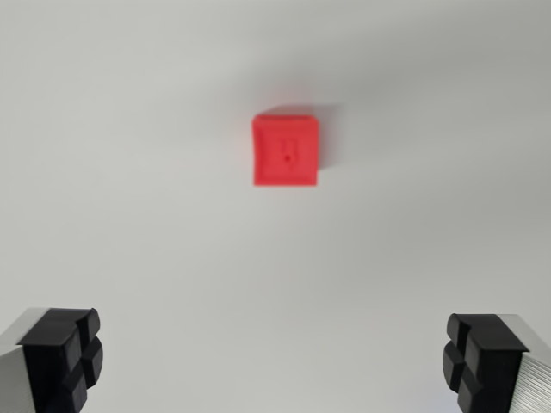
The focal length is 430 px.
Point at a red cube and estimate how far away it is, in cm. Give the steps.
Position in the image: (287, 151)
Edges: (253, 150), (318, 150)
Size in the image = 318 - 253 = 65 px
Physical size ~ 5.4 cm
Depth = focal length * physical size / size in the image = 430 * 5.4 / 65 = 35.7 cm
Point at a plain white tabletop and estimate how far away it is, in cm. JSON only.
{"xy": [129, 172], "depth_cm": 41.7}
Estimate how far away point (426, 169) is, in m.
0.411
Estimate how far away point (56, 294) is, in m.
0.458
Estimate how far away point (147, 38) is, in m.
0.382
